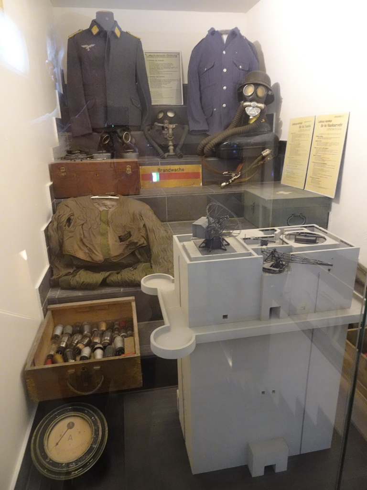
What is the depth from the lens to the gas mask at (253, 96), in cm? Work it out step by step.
Edges: (253, 71), (253, 121)
Actual size parallel to the image plane ≈ 22.1 cm
Size in the image = 121 - 71 = 50 px
Focal length ≈ 310 px
Depth = focal length × actual size / size in the image = 310 × 22.1 / 50 = 137.0 cm
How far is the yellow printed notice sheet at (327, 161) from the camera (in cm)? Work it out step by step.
Edges: (333, 114), (320, 194)
Actual size parallel to the image plane ≈ 31.7 cm
Size in the image = √((333 - 320)² + (194 - 114)²) = 81 px
Depth = focal length × actual size / size in the image = 310 × 31.7 / 81 = 121.3 cm
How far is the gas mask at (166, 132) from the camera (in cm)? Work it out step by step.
Edges: (166, 107), (166, 158)
Actual size parallel to the image plane ≈ 23.4 cm
Size in the image = 158 - 107 = 51 px
Depth = focal length × actual size / size in the image = 310 × 23.4 / 51 = 142.2 cm
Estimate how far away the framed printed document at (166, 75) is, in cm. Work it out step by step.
Edges: (163, 51), (163, 105)
Actual size parallel to the image plane ≈ 22.5 cm
Size in the image = 105 - 51 = 54 px
Depth = focal length × actual size / size in the image = 310 × 22.5 / 54 = 129.2 cm
